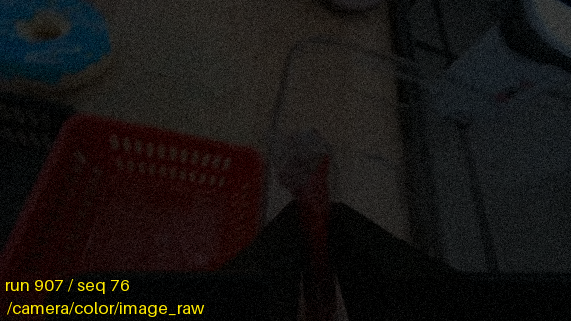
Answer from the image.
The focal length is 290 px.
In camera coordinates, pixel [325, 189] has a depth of 10 cm.
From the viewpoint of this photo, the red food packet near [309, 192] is 9 cm away.
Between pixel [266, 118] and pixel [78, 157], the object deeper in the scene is pixel [266, 118].
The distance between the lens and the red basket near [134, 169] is 20 cm.
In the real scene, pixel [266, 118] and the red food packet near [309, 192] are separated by 19 cm, point to point.
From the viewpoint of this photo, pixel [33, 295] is 15 cm away.
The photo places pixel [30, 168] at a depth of 19 cm.
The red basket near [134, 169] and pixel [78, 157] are 4 cm apart.
